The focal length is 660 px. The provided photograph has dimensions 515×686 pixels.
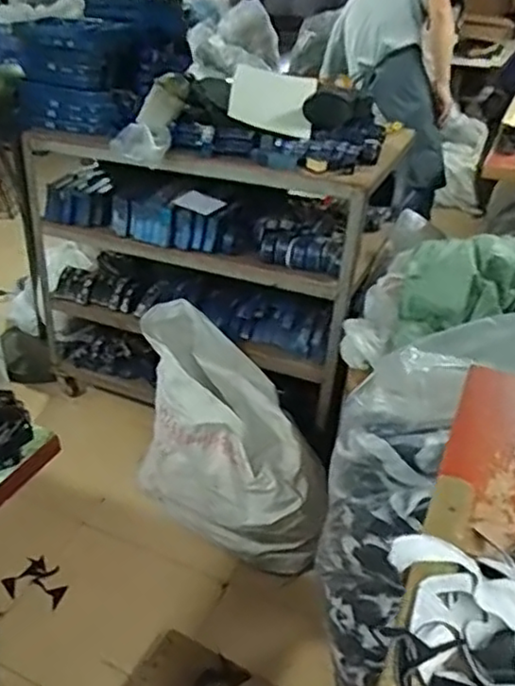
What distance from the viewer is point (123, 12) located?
1.998 metres

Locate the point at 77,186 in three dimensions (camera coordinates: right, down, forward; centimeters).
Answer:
(-59.6, -51.0, 215.0)

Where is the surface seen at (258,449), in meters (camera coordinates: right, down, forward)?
(-0.003, 0.309, 1.894)

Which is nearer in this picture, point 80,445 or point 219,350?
point 219,350

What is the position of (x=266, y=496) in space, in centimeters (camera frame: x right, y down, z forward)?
(1.8, 41.3, 175.5)

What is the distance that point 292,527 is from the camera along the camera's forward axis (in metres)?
1.799

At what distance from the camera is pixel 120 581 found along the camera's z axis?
5.717 feet

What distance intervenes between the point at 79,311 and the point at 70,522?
0.783 m

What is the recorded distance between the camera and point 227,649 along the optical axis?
70.16 inches

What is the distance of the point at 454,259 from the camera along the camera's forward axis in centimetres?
168.1

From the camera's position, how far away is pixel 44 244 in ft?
7.291

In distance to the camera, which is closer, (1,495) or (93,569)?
(1,495)

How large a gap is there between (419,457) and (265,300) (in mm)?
1113

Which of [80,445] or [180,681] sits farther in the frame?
[80,445]

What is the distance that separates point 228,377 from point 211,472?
35.0 centimetres

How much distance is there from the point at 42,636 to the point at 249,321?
112.3cm

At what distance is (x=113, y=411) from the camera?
242.5cm

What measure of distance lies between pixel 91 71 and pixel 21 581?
1515 mm

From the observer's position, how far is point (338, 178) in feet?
5.817

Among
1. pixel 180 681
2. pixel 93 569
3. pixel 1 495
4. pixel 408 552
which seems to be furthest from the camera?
pixel 93 569

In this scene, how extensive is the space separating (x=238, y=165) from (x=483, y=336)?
94.8 centimetres

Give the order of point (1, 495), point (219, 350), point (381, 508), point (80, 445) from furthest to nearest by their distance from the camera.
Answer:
1. point (80, 445)
2. point (219, 350)
3. point (381, 508)
4. point (1, 495)

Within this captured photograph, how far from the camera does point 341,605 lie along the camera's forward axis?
53.91 inches
